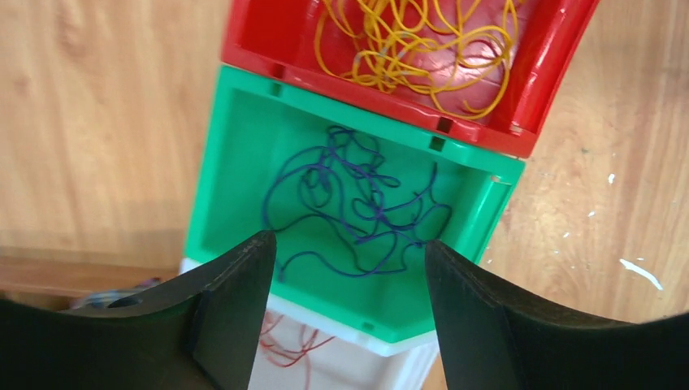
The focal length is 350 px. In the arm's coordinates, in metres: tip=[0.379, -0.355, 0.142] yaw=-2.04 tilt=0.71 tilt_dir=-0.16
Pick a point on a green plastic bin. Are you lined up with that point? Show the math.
Green plastic bin: at (271, 119)
Going straight down, the gripper lands at: (390, 194)
Offset right in the image ≈ -0.083 m
Offset up in the image ≈ 0.052 m
Image right, in the arm's axes = (cos(yaw), sin(yaw)) = (cos(-2.04), sin(-2.04)) = (-0.452, -0.892)
Image up, in the arm's axes = (-sin(yaw), cos(yaw)) = (0.892, -0.452)
Move = offset right × image right + offset up × image up = -0.083 × (-0.452, -0.892) + 0.052 × (0.892, -0.452) = (0.084, 0.051) m
New position = tip + move = (0.379, -0.355) + (0.084, 0.051) = (0.463, -0.304) m
Length of the move = √(0.084² + 0.051²) = 0.098 m
Lined up (within 0.02 m)? 0.098 ≥ 0.02, so no
